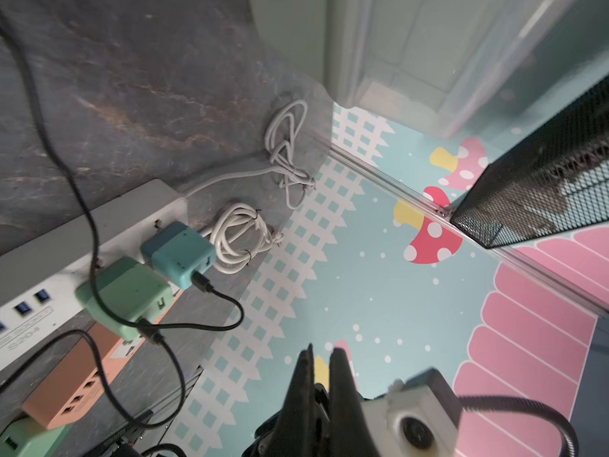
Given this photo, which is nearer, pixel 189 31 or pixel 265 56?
pixel 189 31

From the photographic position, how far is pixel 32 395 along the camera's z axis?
24.4cm

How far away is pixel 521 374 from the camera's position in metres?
0.69

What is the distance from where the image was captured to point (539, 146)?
0.30 m

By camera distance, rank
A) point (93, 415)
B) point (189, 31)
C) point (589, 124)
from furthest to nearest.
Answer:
point (93, 415)
point (589, 124)
point (189, 31)

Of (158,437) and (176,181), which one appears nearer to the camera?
(176,181)

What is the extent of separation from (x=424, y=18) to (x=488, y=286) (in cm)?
81.6

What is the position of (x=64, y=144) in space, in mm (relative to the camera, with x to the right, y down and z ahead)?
(-146, -49, 165)

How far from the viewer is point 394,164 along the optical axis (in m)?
0.74

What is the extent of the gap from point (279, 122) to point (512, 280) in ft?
2.69

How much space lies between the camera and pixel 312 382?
0.252 ft

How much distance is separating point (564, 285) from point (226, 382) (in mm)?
1018

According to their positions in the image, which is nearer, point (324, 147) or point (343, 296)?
point (324, 147)

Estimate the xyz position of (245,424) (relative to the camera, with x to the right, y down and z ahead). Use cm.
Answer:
(-15.5, 49.4, 71.3)

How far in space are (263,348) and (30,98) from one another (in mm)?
724

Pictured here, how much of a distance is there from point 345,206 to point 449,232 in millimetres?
342

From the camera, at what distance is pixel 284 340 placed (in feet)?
2.47

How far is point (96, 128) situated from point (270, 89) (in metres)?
0.21

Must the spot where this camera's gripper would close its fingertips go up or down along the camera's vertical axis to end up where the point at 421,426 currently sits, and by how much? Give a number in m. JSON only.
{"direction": "down", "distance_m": 0.070}

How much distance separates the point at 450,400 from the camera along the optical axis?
0.17 metres

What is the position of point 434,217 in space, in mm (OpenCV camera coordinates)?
(420, -34, 795)

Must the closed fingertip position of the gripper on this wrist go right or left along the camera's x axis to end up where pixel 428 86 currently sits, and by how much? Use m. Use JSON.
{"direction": "right", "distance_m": 0.093}

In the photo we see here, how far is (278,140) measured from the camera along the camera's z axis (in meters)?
0.42

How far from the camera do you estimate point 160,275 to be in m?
0.23

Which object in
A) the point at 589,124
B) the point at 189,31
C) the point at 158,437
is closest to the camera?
the point at 189,31

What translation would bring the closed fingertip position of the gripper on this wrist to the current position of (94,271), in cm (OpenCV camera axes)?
(-13.8, -2.3, 7.4)

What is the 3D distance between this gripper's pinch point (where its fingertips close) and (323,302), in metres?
0.69
